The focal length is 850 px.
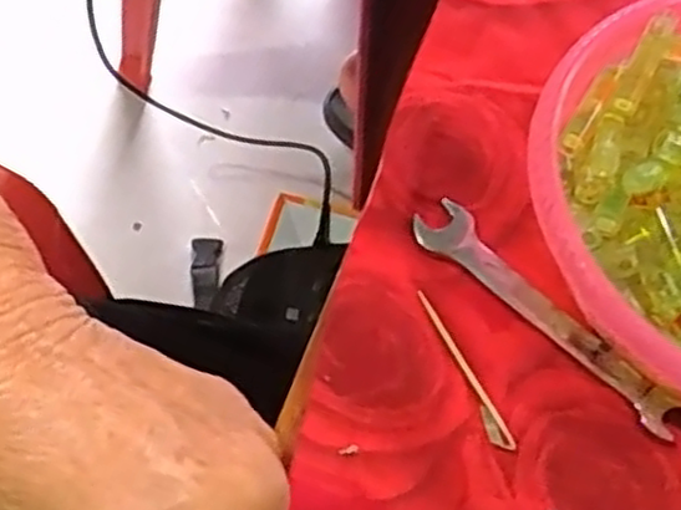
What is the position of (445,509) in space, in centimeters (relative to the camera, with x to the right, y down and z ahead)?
(3.4, 8.2, 27.5)

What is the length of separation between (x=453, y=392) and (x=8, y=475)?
0.537 feet

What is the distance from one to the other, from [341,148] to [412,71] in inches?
22.26

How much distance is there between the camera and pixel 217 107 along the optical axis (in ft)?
3.085

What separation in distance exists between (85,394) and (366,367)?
5.30 inches

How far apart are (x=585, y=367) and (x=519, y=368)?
0.078ft

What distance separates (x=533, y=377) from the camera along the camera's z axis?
29.6cm

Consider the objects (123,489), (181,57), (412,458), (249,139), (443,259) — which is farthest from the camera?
(181,57)

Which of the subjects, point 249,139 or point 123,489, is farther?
point 249,139

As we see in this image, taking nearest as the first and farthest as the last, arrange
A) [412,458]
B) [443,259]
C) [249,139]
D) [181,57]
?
[412,458]
[443,259]
[249,139]
[181,57]

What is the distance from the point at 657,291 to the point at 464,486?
9.3 cm

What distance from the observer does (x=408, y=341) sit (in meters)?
0.294

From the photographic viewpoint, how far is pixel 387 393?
289 millimetres

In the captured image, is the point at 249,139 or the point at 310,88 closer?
the point at 249,139

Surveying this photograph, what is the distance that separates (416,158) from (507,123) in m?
0.043

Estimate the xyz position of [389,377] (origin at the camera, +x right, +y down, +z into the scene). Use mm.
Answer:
(17, 42, 291)

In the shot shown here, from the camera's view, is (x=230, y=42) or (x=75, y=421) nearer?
(x=75, y=421)

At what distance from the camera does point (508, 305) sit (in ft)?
1.014

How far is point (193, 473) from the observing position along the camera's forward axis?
170mm

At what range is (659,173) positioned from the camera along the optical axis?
0.947 ft

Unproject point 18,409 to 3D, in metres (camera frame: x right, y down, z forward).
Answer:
(-0.062, 0.030, 0.164)

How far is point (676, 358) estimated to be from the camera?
0.829ft

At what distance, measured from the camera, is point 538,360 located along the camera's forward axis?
0.987 feet
